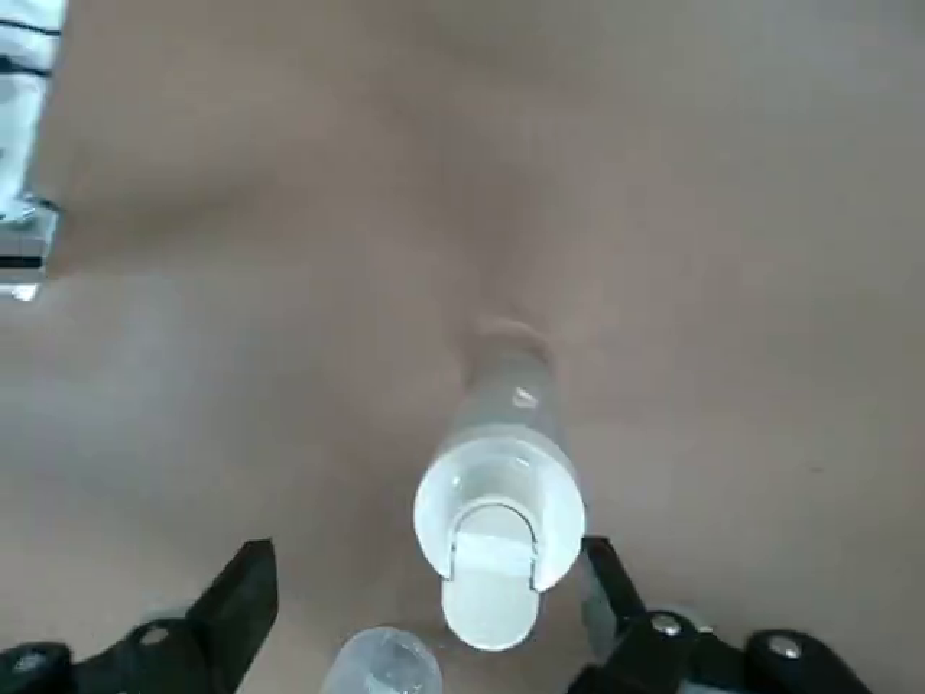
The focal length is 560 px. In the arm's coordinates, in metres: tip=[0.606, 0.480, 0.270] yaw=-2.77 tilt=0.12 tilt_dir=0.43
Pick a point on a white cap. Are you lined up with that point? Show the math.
White cap: pixel (500, 537)
Going straight down, the gripper lands at: (444, 518)
Gap right in the image ~ 0.018 m
Gap up in the image ~ -0.001 m
Image right, in the arm's axes = (cos(yaw), sin(yaw)) = (cos(-2.77), sin(-2.77)) = (-0.932, -0.363)
Image up, in the arm's axes = (-sin(yaw), cos(yaw)) = (0.363, -0.932)
Move = gap right * image right + gap up * image up = 0.018 * (-0.932, -0.363) + (-0.001) * (0.363, -0.932) = (-0.017, -0.006) m
Goal = tip + move = (0.606, 0.480) + (-0.017, -0.006) = (0.589, 0.474) m
Distance to move = sqrt((-0.017)**2 + (-0.006)**2) = 0.018 m
Lined up (within 0.02 m)? 0.018 < 0.02, so yes
